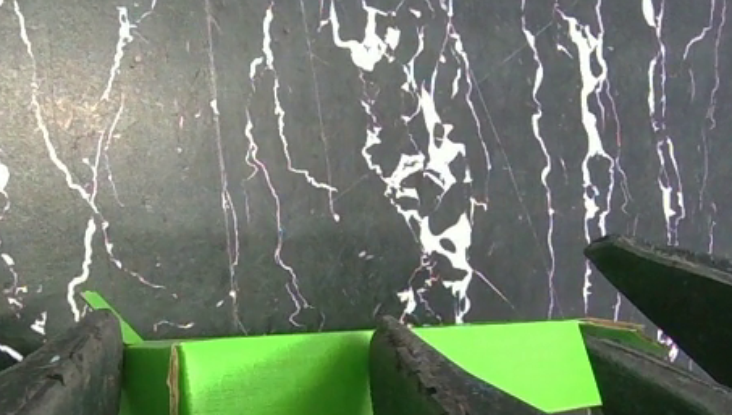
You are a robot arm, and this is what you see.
From the look of it, the point at x=65, y=107 is 18.4 centimeters from the camera.
Measured point to point, the point at x=674, y=199 and the point at x=440, y=152 are 17.1 centimeters apart.
The point at x=440, y=152 is at a depth of 27.8 centimeters.
